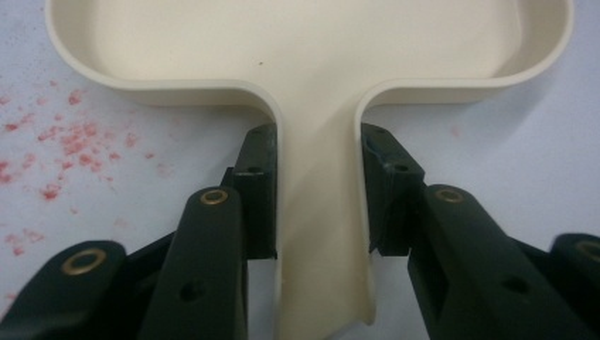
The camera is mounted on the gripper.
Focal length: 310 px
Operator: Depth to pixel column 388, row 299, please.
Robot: Estimated at 10.3 centimeters.
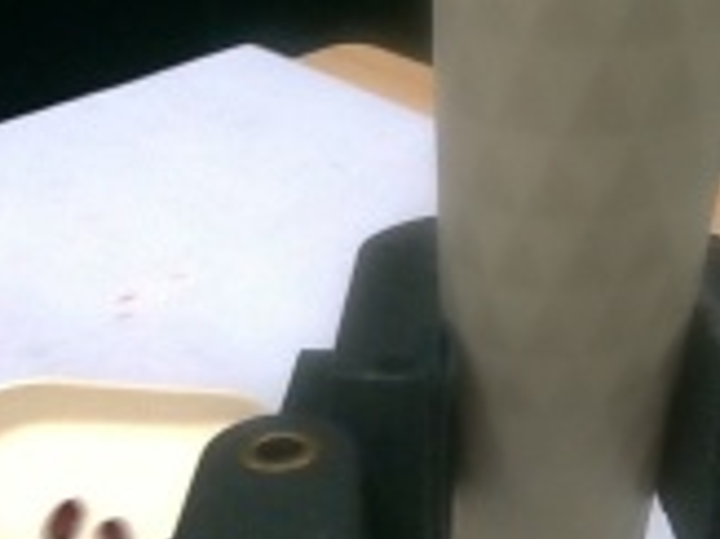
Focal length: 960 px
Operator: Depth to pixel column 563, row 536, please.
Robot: Estimated at 9.1 centimeters.
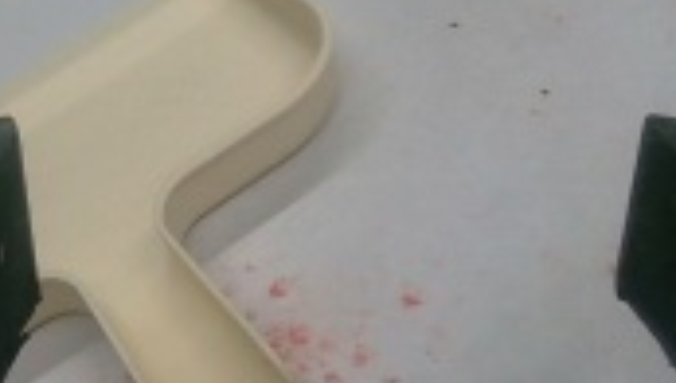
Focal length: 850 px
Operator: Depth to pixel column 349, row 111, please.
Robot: Estimated at 24.1 centimeters.
